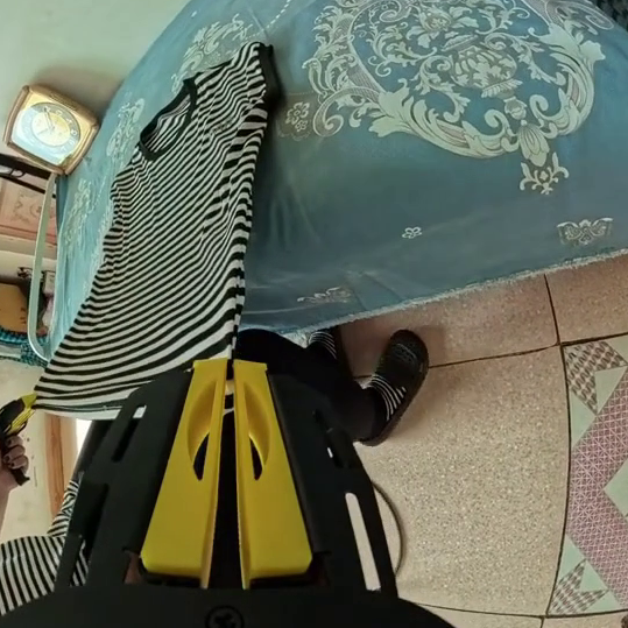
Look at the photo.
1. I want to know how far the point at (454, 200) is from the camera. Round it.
26 cm.
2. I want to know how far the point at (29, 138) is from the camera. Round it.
76 cm.
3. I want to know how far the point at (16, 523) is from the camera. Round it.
144 cm.
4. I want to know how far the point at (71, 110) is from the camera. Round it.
73 cm.
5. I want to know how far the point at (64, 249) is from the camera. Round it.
82 cm.
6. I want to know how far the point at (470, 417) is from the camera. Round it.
59 cm.
